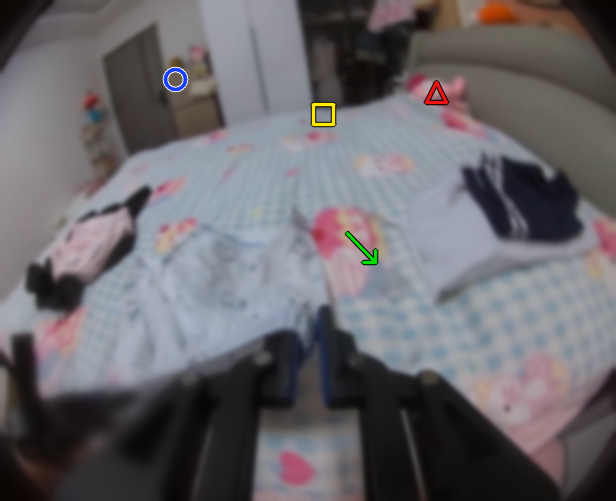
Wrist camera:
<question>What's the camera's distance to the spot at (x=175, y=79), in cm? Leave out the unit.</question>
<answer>140.9</answer>
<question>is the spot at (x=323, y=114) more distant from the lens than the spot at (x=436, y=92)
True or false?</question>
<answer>True</answer>
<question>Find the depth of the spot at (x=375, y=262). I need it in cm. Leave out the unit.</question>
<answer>31.9</answer>
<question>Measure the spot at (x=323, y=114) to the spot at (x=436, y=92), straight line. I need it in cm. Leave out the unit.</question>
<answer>56.5</answer>
